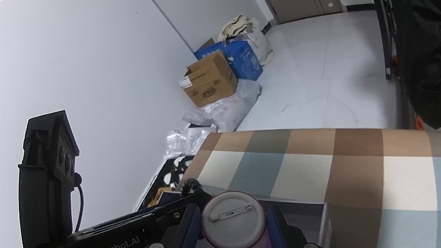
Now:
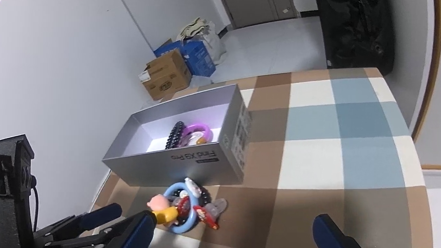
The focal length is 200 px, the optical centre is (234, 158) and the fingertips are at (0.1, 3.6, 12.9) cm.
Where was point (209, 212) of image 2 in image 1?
out of view
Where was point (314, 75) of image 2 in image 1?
[412, 141]
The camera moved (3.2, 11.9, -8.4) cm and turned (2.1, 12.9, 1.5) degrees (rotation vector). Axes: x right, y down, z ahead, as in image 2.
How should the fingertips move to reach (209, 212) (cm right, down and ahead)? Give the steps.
Match in image 1: out of view, so can't triangulate
Depth by eye ≈ 17.6 cm
Right of the camera ≈ -2.3 cm
Down from the camera ≈ 4.9 cm
Offset = (right, down, depth) - fingertips = (-2.3, 4.9, 17.6) - (0.1, 3.6, 12.9) = (-2.4, 1.3, 4.7) cm
Between the fingers? no
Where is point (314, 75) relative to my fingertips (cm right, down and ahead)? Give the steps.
Match in image 1: (412, 141)
Lens distortion: too large to triangulate
Depth by eye ≈ 28.5 cm
Right of the camera ≈ 13.0 cm
Down from the camera ≈ -13.5 cm
Offset = (right, down, depth) - fingertips = (13.0, -13.5, 28.5) - (0.1, 3.6, 12.9) = (12.9, -17.1, 15.6) cm
Between the fingers? no
